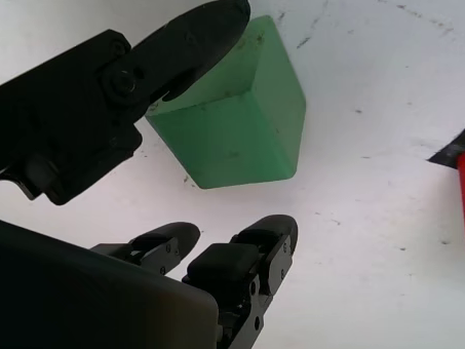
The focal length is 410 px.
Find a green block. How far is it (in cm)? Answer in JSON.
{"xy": [232, 129], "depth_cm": 15.4}
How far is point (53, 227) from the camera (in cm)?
41.3
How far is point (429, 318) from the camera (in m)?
0.336
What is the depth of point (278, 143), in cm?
15.6
